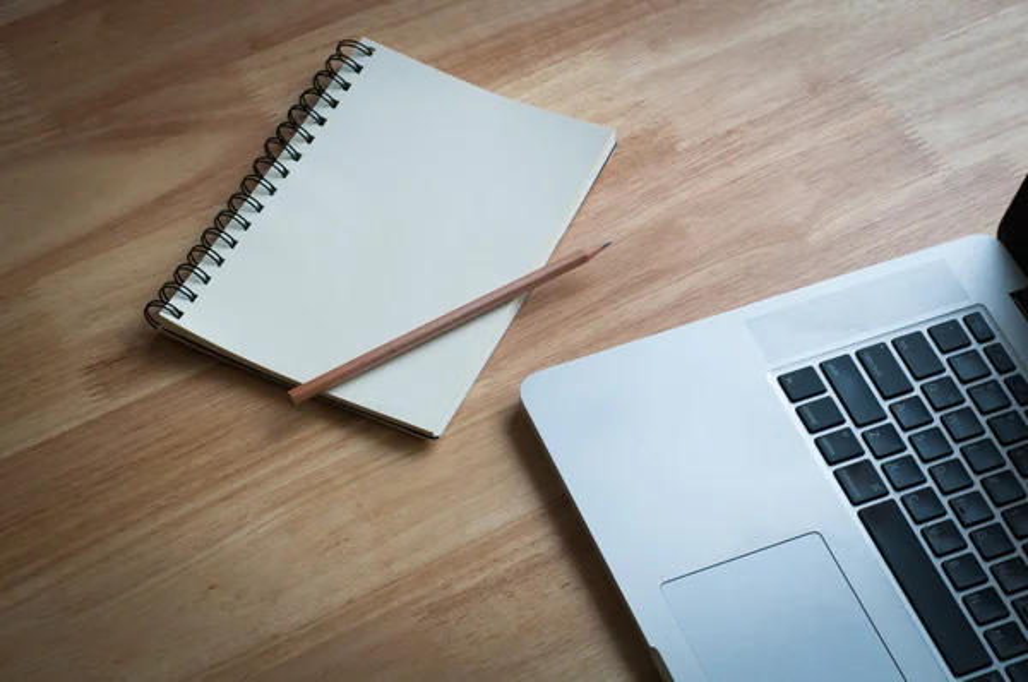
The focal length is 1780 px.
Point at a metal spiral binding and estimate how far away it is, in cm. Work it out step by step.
Location: (259, 180)
Edge pixels: (153, 324), (358, 43)
Size in the image = sqrt((358 - 153)**2 + (324 - 43)**2) = 348 px
Real size ~ 18.3 cm
Distance from the camera = focal length * real size / size in the image = 1780 * 18.3 / 348 = 93.6 cm
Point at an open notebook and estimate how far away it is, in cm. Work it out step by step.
Location: (384, 232)
Edge pixels: (203, 348), (559, 115)
Size in the image = sqrt((559 - 203)**2 + (348 - 115)**2) = 425 px
Real size ~ 21.8 cm
Distance from the camera = focal length * real size / size in the image = 1780 * 21.8 / 425 = 91.3 cm
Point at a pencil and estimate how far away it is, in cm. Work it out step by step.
Location: (441, 324)
Edge pixels: (290, 396), (609, 242)
Size in the image = sqrt((609 - 290)**2 + (396 - 242)**2) = 354 px
Real size ~ 17.5 cm
Distance from the camera = focal length * real size / size in the image = 1780 * 17.5 / 354 = 88.0 cm
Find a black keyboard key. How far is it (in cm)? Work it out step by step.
Location: (924, 588)
Edge pixels: (874, 504), (974, 670)
Size in the image = sqrt((974 - 874)**2 + (670 - 504)**2) = 194 px
Real size ~ 8.8 cm
Distance from the camera = focal length * real size / size in the image = 1780 * 8.8 / 194 = 80.7 cm
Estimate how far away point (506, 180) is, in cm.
92.7
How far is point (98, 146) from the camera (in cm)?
94.4
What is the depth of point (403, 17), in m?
0.99
